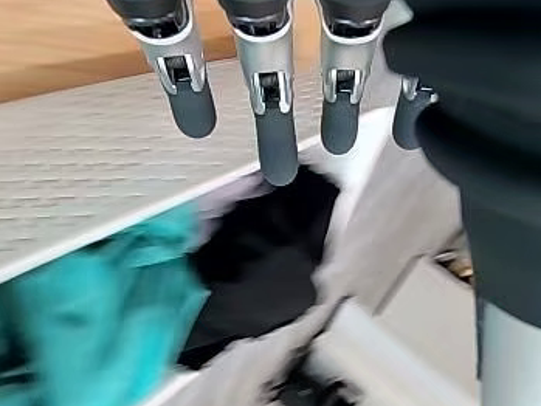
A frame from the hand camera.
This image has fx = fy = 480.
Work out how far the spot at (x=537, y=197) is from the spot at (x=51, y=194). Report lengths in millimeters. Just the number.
247
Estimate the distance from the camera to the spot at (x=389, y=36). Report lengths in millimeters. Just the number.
68
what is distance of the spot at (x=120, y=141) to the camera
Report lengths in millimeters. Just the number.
304
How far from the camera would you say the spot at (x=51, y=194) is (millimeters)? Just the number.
261
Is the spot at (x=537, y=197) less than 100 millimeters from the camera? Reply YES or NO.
YES.
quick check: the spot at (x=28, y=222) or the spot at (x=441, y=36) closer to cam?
spot at (x=441, y=36)
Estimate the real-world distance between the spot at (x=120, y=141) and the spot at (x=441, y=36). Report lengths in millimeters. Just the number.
269
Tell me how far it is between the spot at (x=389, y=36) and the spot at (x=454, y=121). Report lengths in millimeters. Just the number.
15
